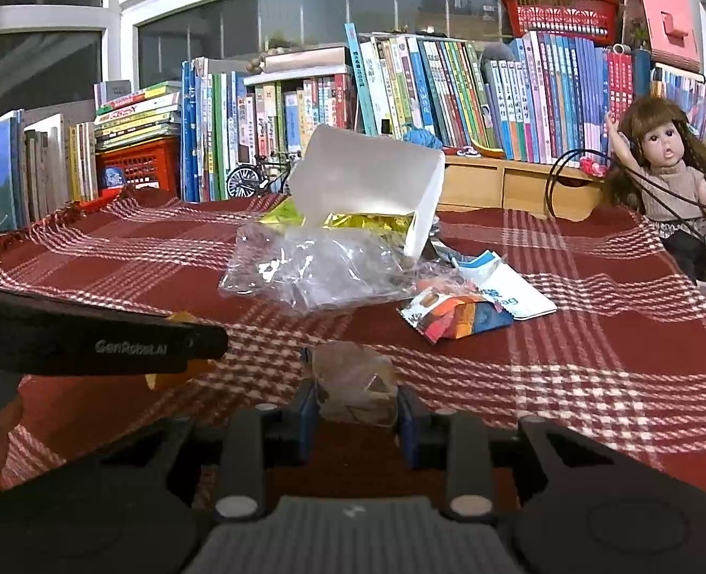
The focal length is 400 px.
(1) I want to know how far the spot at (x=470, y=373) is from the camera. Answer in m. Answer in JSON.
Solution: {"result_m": 0.235}
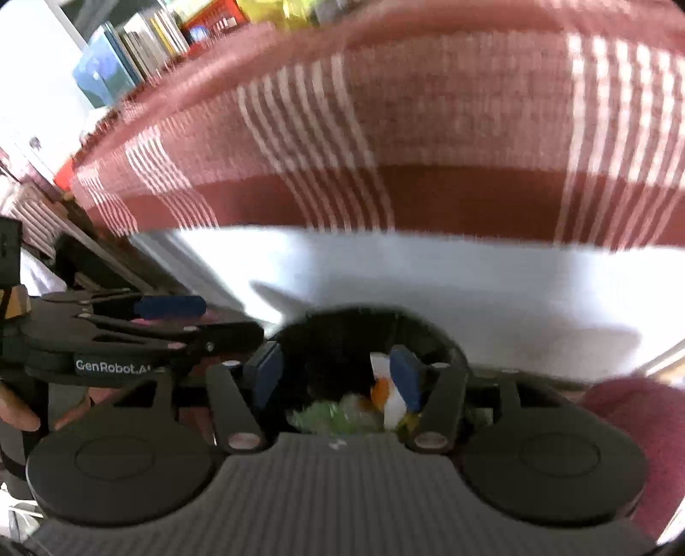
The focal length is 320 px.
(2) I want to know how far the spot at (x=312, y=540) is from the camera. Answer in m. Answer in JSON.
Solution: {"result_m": 0.033}
